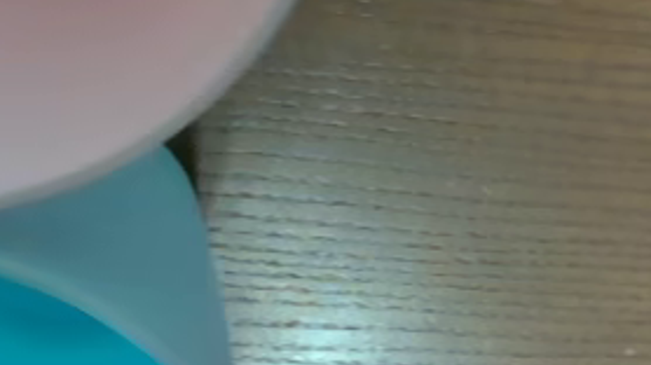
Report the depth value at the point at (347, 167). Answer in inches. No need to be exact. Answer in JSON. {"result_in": 6}
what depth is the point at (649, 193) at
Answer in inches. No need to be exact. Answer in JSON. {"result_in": 7}
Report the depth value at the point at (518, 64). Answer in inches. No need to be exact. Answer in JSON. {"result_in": 6}
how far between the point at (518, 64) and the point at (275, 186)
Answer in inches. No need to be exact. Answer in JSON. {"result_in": 2}
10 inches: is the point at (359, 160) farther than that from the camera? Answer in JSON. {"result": false}
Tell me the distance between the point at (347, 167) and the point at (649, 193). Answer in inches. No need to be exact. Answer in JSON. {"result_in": 3}
